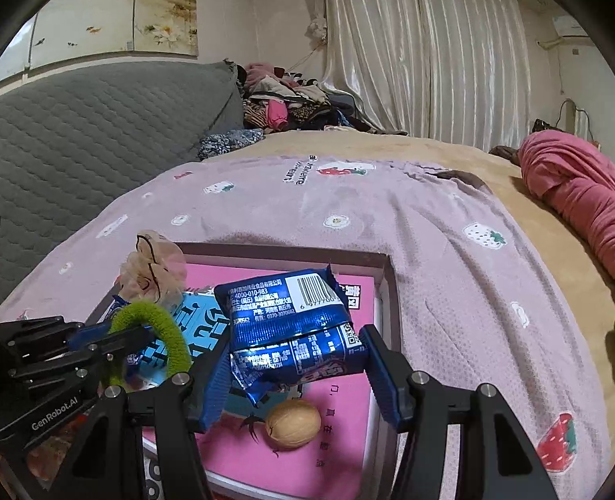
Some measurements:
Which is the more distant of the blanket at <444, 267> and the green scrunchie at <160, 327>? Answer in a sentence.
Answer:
Of the blanket at <444, 267> and the green scrunchie at <160, 327>, the more remote from the camera is the blanket.
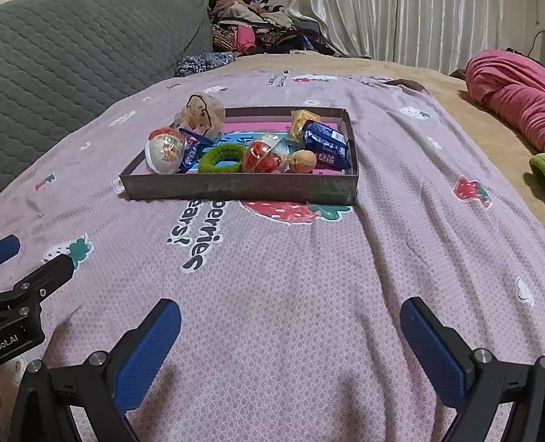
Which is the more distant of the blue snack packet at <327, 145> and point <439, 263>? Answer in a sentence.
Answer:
Of the blue snack packet at <327, 145> and point <439, 263>, the more remote from the camera is the blue snack packet at <327, 145>.
